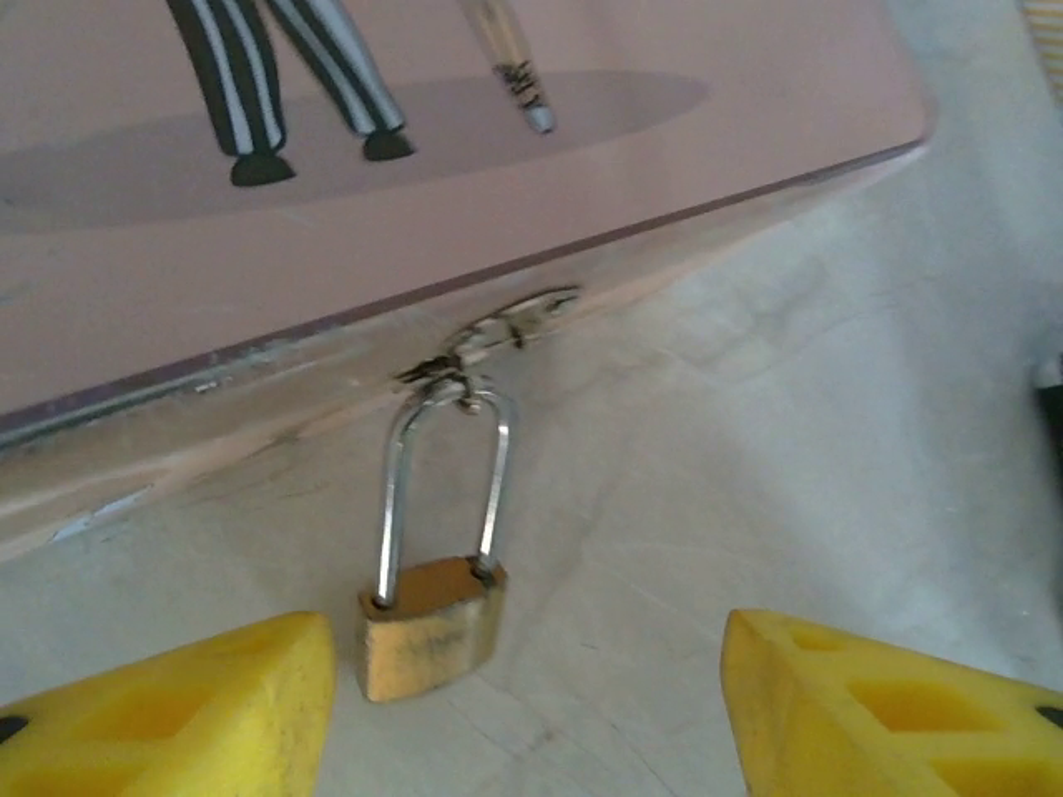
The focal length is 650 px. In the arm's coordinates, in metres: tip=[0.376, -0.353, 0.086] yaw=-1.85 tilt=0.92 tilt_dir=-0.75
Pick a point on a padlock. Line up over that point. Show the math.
Padlock: at (434, 623)
Spot straight below the gripper: (424, 643)
Offset right in the picture ≈ 0.001 m
Offset up in the picture ≈ 0.003 m
Picture right, in the arm's axes = (cos(yaw), sin(yaw)) = (cos(-1.85), sin(-1.85)) = (-0.276, -0.961)
Picture up, in the arm's axes = (-sin(yaw), cos(yaw)) = (0.961, -0.276)
Move = offset right × picture right + offset up × picture up = 0.001 × (-0.276, -0.961) + 0.003 × (0.961, -0.276) = (0.003, -0.002) m
Goal = tip + move = (0.376, -0.353) + (0.003, -0.002) = (0.379, -0.355) m
Length of the move = √(0.003² + (-0.002)²) = 0.004 m
Lined up before moving (within 0.02 m)? 0.004 < 0.02, so yes
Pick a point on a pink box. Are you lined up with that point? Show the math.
Pink box: at (499, 200)
Spot straight below the gripper: (424, 643)
Offset right in the picture ≈ -0.019 m, ignoring height (the point only appears right of the landing spot because of the viewpoint)
Offset up in the picture ≈ 0.052 m
Picture right, in the arm's axes = (cos(yaw), sin(yaw)) = (cos(-1.85), sin(-1.85)) = (-0.276, -0.961)
Picture up, in the arm's axes = (-sin(yaw), cos(yaw)) = (0.961, -0.276)
Move = offset right × picture right + offset up × picture up = -0.019 × (-0.276, -0.961) + 0.052 × (0.961, -0.276) = (0.055, 0.004) m
Goal = tip + move = (0.376, -0.353) + (0.055, 0.004) = (0.431, -0.349) m
Length of the move = √(0.055² + 0.004²) = 0.055 m
Lined up (within 0.02 m)? 0.055 ≥ 0.02, so no
